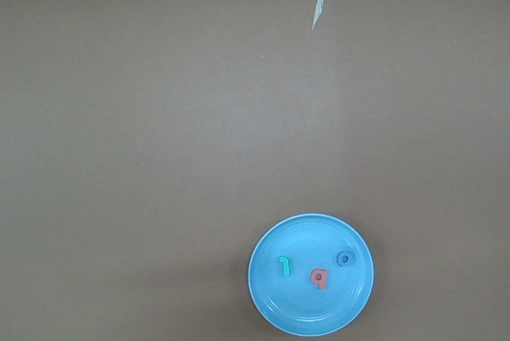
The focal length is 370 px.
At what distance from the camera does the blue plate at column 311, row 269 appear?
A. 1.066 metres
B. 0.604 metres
B.
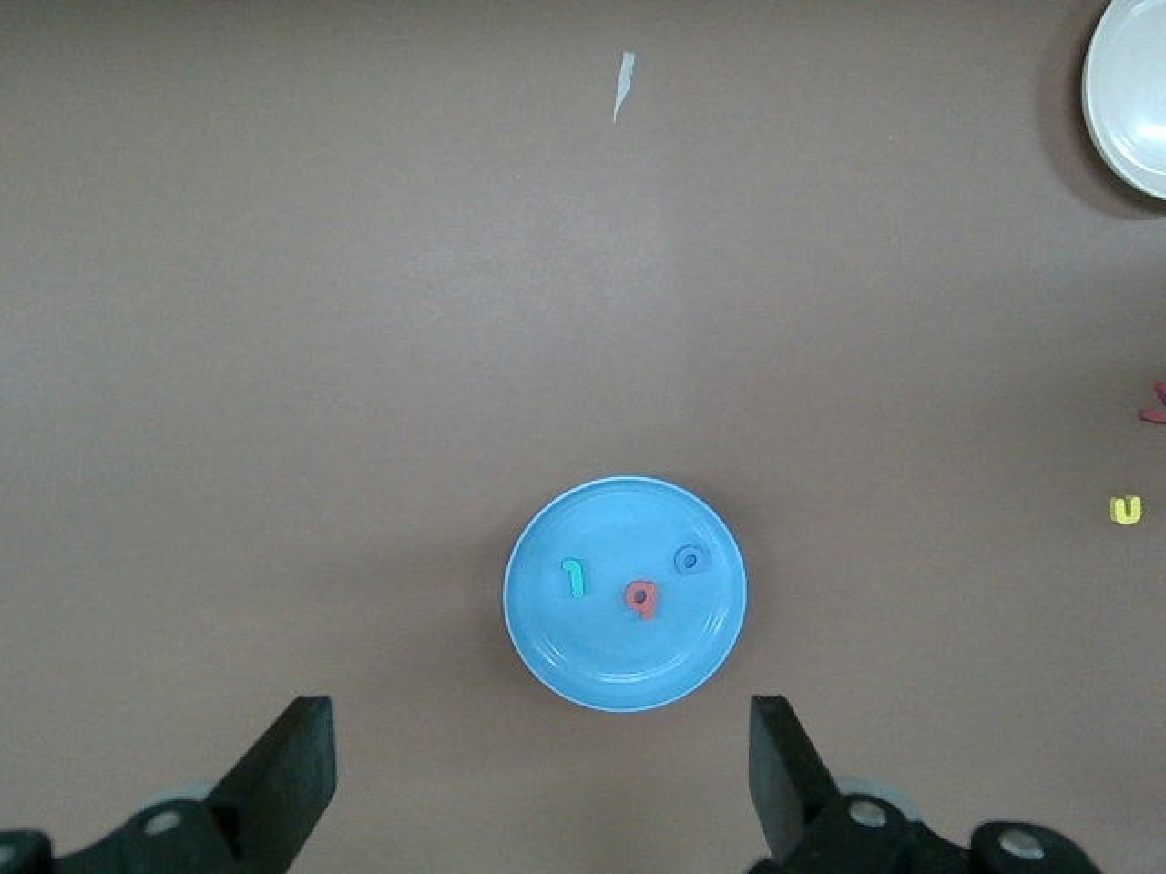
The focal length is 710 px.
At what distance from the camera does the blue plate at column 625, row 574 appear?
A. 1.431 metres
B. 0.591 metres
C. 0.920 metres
B.
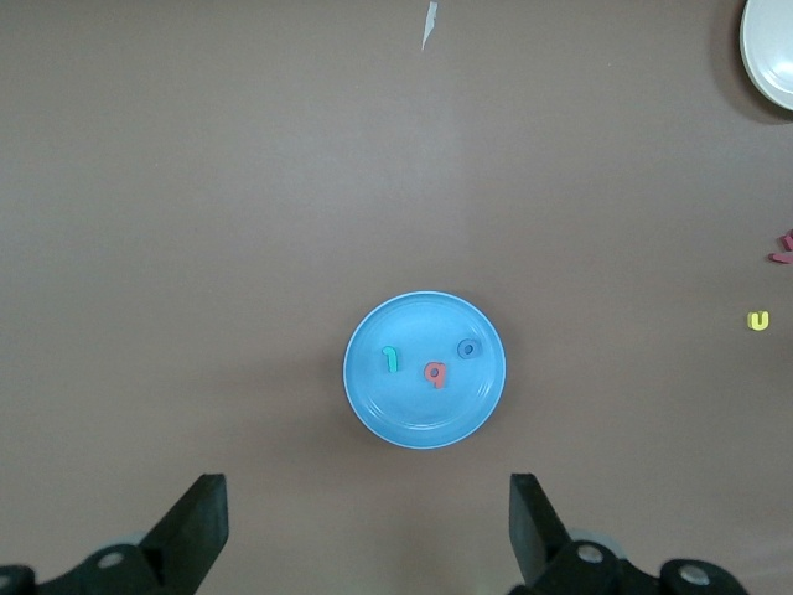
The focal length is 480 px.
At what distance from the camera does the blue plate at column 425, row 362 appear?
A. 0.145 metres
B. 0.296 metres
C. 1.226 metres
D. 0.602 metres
D.
